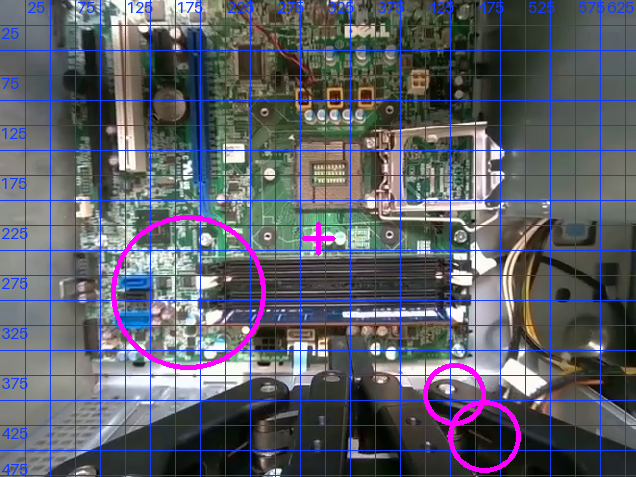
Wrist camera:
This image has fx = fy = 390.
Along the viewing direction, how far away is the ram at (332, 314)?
0.231 m
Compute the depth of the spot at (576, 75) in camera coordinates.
0.150 m
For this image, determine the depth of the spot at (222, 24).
0.232 m
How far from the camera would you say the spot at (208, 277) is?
0.229 m
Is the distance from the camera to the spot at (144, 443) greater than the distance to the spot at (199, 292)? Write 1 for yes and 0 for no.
0
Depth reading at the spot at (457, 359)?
0.249 m
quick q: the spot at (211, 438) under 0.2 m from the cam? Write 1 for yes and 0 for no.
1
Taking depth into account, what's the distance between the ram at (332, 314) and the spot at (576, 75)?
0.162 m
